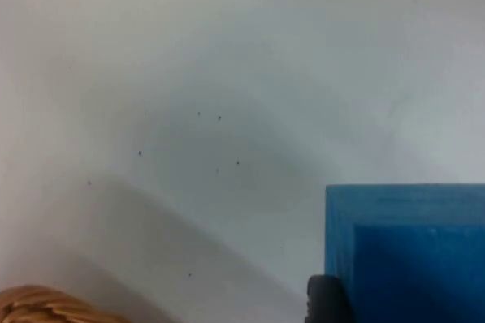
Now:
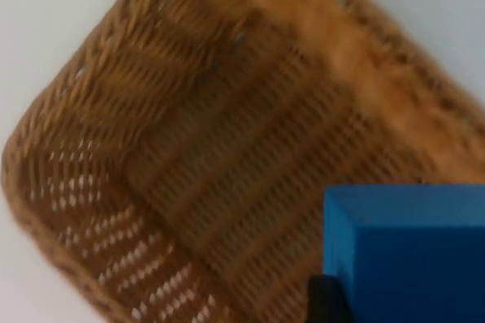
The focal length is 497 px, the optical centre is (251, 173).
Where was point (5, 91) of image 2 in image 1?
out of view
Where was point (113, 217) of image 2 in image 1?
out of view
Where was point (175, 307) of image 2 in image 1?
out of view
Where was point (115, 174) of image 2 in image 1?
out of view
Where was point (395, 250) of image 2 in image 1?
on the gripper
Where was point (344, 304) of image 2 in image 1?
on the gripper
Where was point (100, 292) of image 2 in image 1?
out of view
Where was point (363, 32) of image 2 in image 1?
out of view
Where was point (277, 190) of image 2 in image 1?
out of view
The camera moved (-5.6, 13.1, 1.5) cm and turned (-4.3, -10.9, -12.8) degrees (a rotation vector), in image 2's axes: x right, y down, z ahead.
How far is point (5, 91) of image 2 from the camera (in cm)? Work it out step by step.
In image 1: out of view, so can't triangulate
Depth ≈ 32.6 cm
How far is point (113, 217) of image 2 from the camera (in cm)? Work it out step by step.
In image 1: out of view, so can't triangulate
Depth ≈ 28.5 cm
